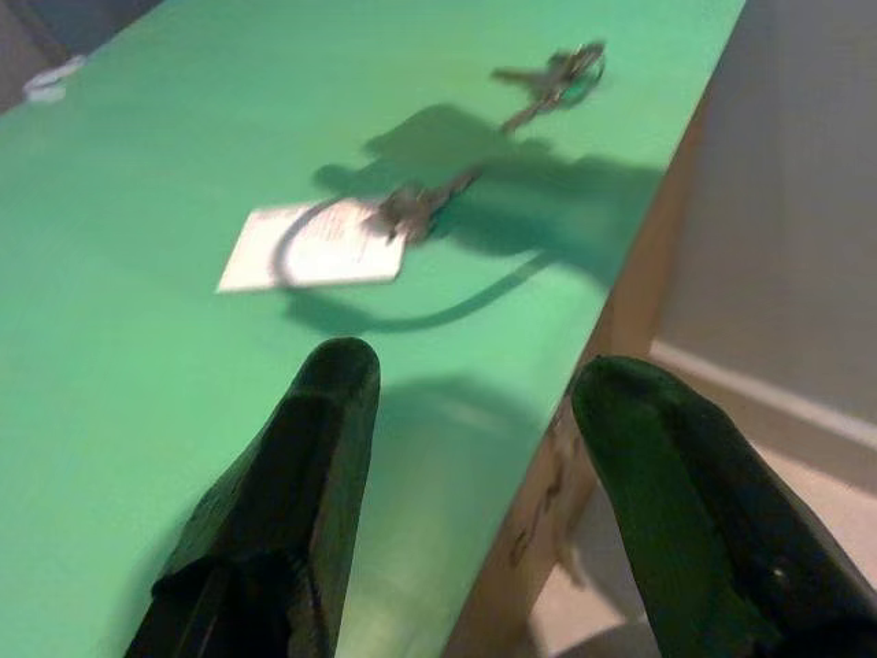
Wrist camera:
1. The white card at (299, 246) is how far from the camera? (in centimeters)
It's about 23.5 cm away.
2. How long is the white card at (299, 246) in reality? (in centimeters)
Somewhere around 7.5 cm.
